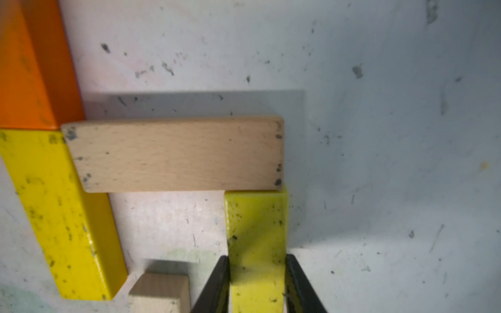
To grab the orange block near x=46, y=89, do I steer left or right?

left

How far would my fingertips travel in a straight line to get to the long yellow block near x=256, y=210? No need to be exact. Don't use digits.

three centimetres

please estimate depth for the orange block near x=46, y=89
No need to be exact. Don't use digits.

seven centimetres

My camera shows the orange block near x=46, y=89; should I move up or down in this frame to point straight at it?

up

